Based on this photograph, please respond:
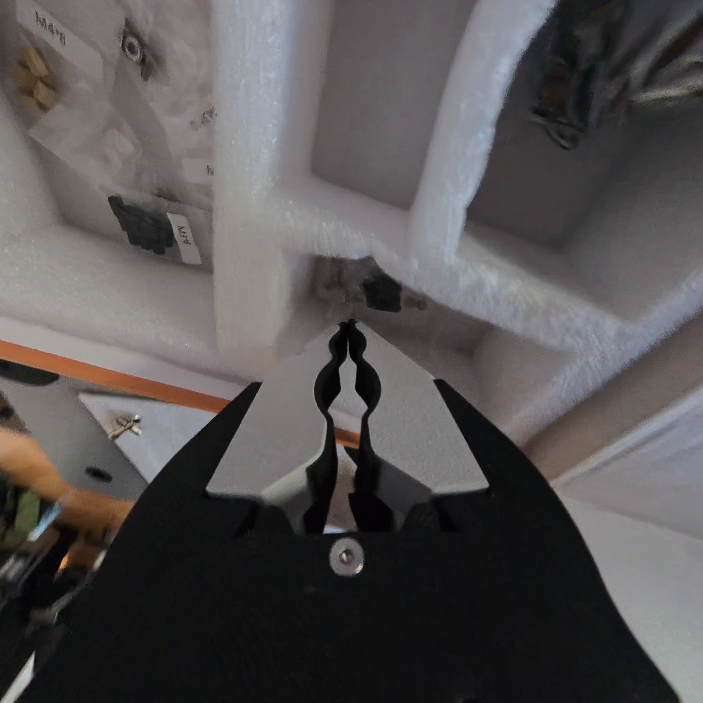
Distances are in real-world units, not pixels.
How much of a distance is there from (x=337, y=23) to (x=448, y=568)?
0.162 meters

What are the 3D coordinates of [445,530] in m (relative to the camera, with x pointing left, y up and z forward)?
(-0.019, -0.036, 0.059)

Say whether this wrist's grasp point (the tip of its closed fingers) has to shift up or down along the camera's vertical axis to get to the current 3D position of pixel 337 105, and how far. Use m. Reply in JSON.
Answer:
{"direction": "up", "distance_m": 0.085}

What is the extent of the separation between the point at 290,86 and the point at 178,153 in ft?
0.270

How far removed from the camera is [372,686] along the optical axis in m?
0.038

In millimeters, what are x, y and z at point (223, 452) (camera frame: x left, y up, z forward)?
(32, -25, 73)

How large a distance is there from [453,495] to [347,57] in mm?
148

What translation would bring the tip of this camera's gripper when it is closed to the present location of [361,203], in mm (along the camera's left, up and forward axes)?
(-5, 45, -38)

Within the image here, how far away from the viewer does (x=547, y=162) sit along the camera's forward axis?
0.384ft

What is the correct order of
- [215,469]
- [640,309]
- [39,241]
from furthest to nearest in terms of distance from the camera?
[39,241] → [640,309] → [215,469]

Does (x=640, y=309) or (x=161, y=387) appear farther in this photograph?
(x=161, y=387)

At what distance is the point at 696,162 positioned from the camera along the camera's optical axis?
8.9cm

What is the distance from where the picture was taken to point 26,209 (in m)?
0.146

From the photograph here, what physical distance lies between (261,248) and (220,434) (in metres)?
0.061

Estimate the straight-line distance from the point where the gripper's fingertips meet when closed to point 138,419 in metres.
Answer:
0.268

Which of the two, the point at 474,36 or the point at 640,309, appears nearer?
the point at 474,36

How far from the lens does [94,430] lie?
0.327 meters

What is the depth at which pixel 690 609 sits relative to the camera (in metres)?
0.120

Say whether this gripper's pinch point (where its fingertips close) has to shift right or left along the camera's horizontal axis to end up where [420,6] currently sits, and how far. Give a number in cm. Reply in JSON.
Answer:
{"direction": "right", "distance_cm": 2.4}

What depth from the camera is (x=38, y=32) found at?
0.116m

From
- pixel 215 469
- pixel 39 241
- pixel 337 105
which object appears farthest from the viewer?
pixel 39 241

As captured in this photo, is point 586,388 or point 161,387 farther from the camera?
point 161,387

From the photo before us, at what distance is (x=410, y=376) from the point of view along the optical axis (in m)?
0.099

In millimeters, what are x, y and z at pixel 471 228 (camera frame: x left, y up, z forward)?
(-50, 51, 122)

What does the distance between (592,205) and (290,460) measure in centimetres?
15.5

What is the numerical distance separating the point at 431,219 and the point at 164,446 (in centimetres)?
36.2

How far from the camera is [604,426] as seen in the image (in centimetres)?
11.6
